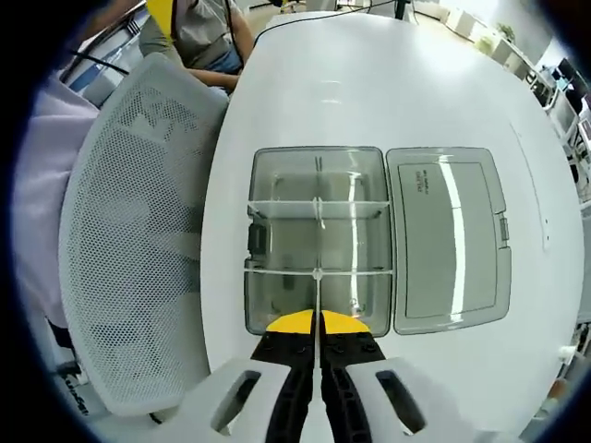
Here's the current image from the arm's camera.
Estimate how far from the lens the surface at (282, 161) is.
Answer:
About 18.4 centimetres.
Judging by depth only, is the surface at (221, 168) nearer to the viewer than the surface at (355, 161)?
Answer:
No.
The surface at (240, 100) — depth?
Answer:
About 24.4 centimetres.
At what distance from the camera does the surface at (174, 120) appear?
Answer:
About 18.8 centimetres.
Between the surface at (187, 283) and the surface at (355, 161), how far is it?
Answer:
About 23.8 centimetres.
